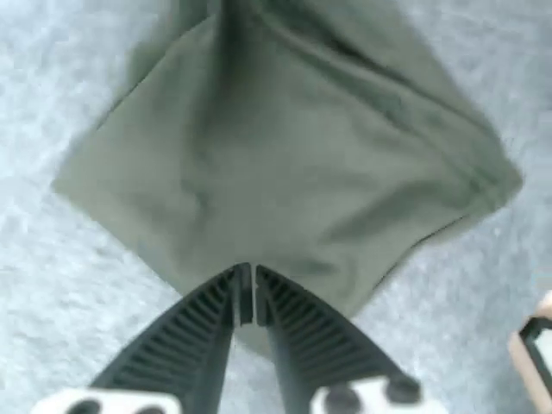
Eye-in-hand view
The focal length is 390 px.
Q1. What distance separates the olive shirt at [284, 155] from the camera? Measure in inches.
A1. Approximately 6.9 in.

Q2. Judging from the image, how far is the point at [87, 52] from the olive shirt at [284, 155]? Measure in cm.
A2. Around 9.1 cm.

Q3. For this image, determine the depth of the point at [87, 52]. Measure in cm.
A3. Close to 16.0 cm.

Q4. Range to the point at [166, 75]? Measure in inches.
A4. Roughly 6.4 in.

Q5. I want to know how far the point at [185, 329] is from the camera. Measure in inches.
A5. About 3.9 in.

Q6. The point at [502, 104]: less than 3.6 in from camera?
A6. No.

